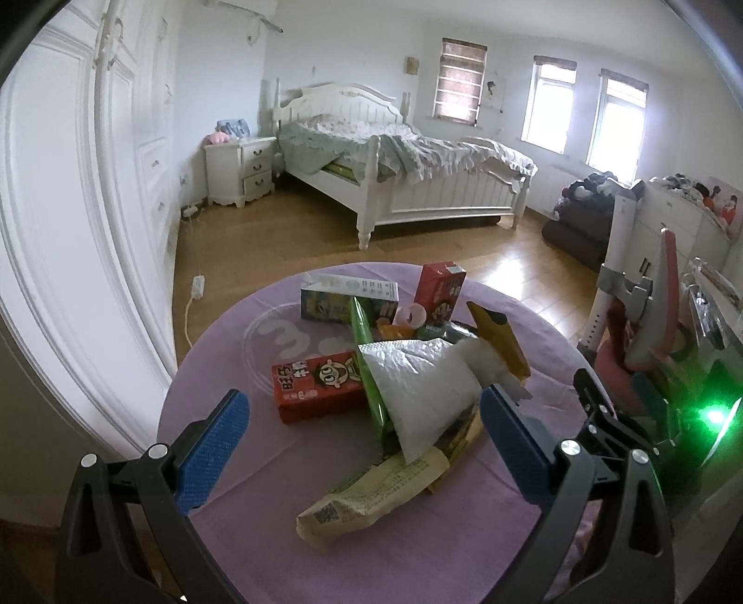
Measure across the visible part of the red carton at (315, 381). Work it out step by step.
Physical size ≈ 5.2 cm
Edges: (311, 358), (323, 415)
Size in pixels = √((323 - 311)² + (415 - 358)²) = 58 px
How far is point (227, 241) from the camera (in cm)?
172.3
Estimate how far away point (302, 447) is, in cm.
22.4
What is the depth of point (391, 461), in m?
0.195
